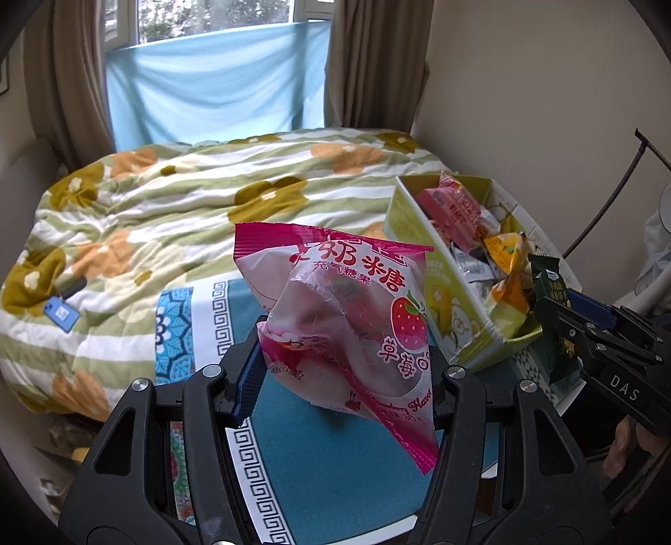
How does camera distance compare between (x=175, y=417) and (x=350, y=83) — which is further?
(x=350, y=83)

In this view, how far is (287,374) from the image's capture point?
0.306ft

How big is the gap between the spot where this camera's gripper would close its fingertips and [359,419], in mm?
206

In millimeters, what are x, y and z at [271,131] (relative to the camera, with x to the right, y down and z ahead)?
(-356, -697, 1291)

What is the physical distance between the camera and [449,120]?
1.05 metres

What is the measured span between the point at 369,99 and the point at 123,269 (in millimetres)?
1353

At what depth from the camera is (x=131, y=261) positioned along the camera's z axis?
1.884ft

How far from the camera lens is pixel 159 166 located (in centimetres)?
79.2

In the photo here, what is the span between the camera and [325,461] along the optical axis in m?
0.22

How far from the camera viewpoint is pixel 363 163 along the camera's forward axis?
0.93 metres

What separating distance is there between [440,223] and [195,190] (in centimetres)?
75.0

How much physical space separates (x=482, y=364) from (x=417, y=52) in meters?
1.43

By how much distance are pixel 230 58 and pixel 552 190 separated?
1.49 metres

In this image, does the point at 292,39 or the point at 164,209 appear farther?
the point at 292,39

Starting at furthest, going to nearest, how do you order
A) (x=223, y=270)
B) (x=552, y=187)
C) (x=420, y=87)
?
(x=420, y=87) → (x=552, y=187) → (x=223, y=270)

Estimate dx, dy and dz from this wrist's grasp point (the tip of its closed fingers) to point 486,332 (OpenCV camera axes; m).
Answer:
(0.154, 0.043, 0.094)

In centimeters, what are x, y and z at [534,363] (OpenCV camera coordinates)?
(32.7, 17.6, 30.5)

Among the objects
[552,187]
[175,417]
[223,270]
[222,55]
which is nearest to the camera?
[175,417]

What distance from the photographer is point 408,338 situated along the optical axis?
81mm

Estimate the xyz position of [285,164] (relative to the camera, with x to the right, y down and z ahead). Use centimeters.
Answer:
(-17.8, -32.7, 86.6)

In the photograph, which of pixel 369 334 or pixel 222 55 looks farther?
pixel 222 55

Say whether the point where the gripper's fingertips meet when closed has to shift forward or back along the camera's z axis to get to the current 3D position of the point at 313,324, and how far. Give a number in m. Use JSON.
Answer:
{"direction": "back", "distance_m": 0.047}

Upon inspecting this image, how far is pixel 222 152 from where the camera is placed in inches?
35.75

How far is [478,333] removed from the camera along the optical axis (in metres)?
0.24

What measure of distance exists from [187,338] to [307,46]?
1.38m

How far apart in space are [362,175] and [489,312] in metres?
0.74

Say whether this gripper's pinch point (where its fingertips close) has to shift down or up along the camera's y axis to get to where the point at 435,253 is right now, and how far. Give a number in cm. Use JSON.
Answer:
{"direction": "up", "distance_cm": 3.8}
